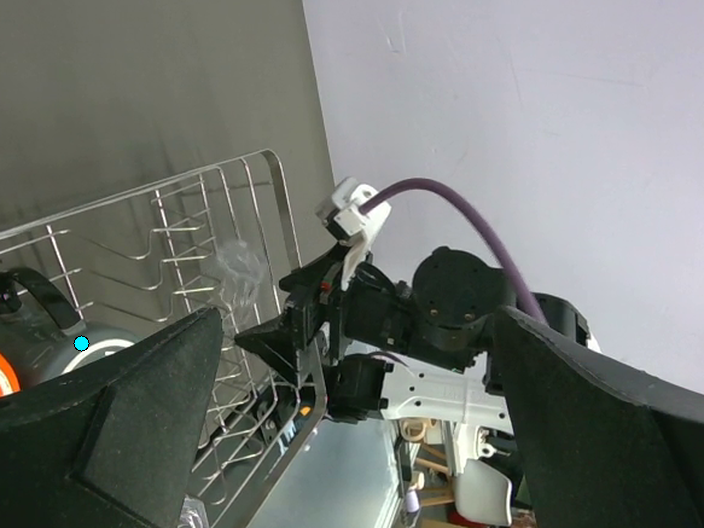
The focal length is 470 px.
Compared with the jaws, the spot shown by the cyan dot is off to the left.
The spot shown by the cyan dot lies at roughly 0.268m from the camera.
